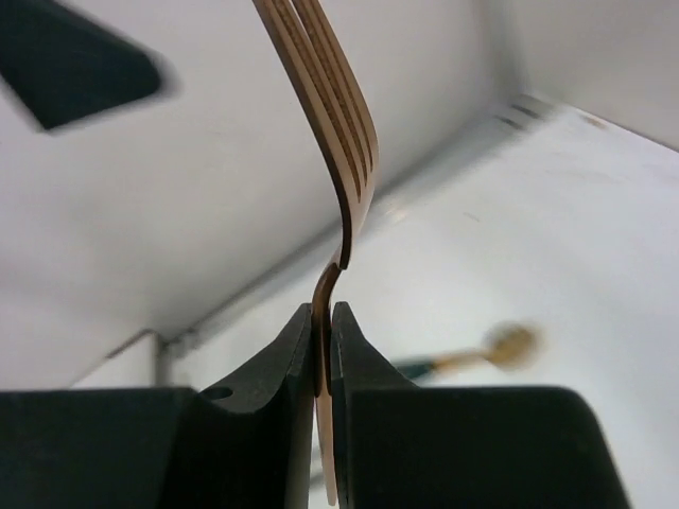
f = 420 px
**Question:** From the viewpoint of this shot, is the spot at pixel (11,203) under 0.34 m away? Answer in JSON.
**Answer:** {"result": false}

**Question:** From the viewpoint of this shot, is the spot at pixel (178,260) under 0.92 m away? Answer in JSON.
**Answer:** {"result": true}

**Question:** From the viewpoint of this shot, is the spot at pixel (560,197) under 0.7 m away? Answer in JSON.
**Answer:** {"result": true}

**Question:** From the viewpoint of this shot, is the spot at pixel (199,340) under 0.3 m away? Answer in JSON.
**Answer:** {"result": false}

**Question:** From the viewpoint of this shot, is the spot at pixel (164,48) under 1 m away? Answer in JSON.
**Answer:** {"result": true}

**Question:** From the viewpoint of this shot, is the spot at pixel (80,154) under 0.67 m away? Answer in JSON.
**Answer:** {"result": true}

